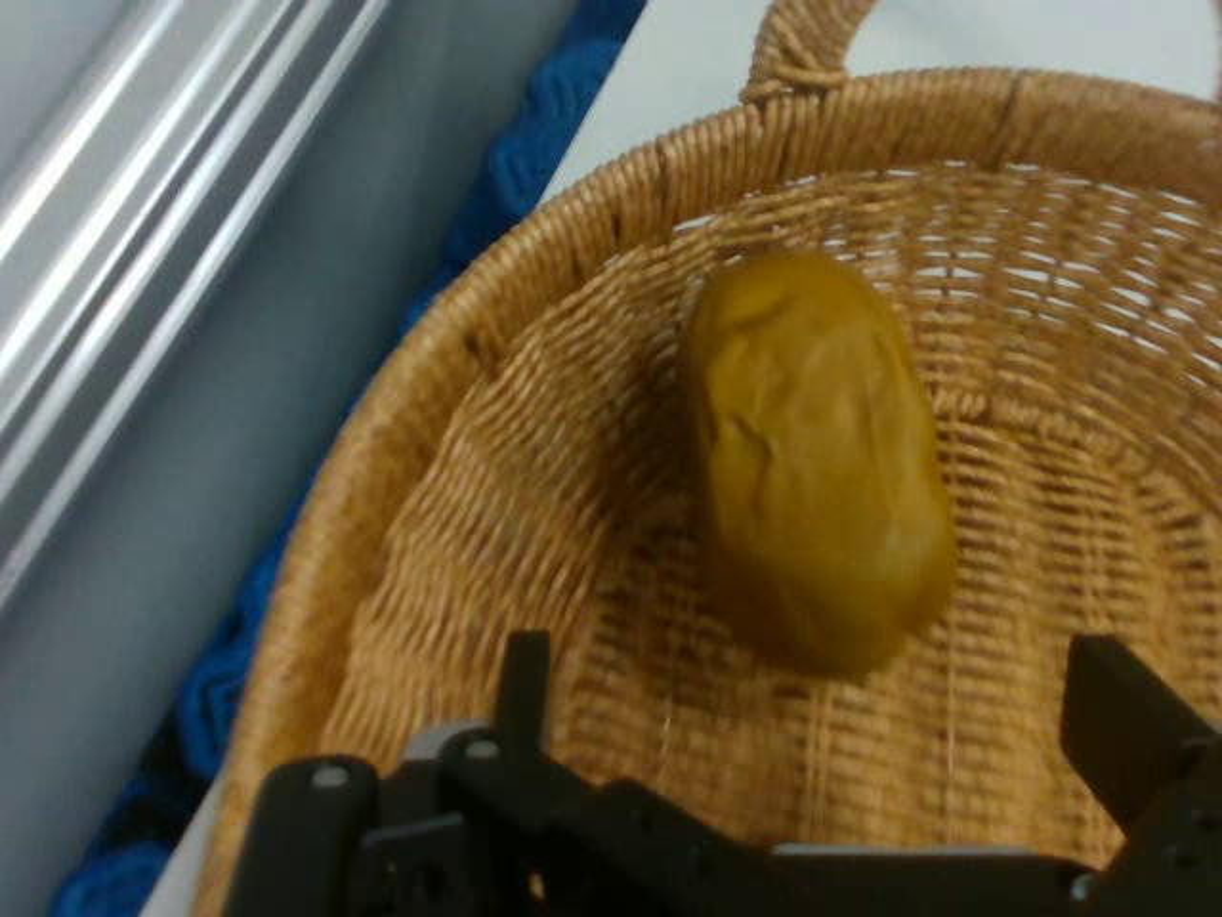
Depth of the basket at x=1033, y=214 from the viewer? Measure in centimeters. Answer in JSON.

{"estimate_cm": 26.3}

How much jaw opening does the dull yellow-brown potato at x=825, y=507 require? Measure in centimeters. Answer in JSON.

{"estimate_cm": 4.6}

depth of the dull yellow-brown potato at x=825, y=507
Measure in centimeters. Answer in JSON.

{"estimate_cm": 22.2}

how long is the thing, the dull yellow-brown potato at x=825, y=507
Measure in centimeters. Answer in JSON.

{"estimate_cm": 8.9}

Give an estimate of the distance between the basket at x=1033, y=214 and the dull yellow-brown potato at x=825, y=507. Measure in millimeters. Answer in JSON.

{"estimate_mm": 94}

